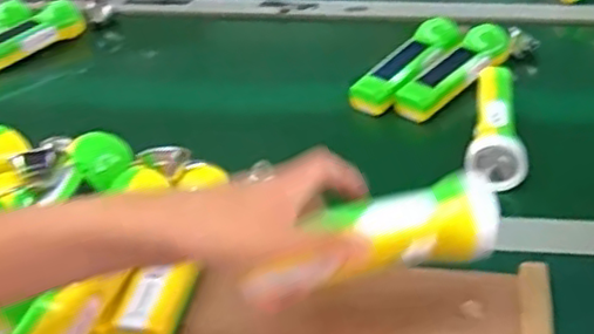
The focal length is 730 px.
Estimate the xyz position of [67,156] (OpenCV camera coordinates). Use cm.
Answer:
(-17.6, -1.1, 59.9)

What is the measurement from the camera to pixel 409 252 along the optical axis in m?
0.482

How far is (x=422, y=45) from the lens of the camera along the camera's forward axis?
32.82 inches

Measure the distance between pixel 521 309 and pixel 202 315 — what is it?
0.783ft

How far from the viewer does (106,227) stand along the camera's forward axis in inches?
16.32

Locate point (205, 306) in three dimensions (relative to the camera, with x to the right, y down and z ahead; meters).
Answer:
(-0.066, 0.103, 0.577)

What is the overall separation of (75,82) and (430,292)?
25.52 inches

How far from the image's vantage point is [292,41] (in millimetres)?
1034

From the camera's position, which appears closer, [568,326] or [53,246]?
[53,246]

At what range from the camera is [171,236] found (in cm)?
42.0

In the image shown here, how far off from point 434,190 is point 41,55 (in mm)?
651

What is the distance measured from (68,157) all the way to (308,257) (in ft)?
0.792

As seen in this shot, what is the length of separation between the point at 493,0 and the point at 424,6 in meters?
0.100

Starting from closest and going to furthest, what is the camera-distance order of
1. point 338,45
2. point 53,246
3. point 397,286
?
1. point 53,246
2. point 397,286
3. point 338,45

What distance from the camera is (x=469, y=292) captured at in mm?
562

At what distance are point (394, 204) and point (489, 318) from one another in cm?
13.3

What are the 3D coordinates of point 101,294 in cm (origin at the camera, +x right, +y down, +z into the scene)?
(-13.2, 8.6, 53.7)

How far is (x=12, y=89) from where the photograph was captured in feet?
3.159

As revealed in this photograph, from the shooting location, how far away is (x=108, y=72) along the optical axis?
3.488ft

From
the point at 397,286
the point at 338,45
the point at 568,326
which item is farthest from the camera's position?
the point at 338,45

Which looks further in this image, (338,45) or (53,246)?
(338,45)

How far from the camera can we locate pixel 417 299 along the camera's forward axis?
0.567 metres
